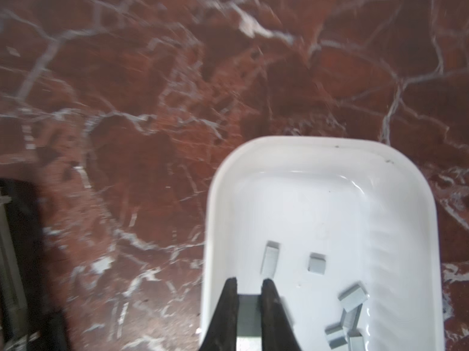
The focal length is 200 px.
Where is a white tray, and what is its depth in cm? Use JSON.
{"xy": [335, 197], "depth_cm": 20.9}
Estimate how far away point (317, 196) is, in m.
0.210
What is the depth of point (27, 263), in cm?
20.1
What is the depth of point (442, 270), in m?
0.203
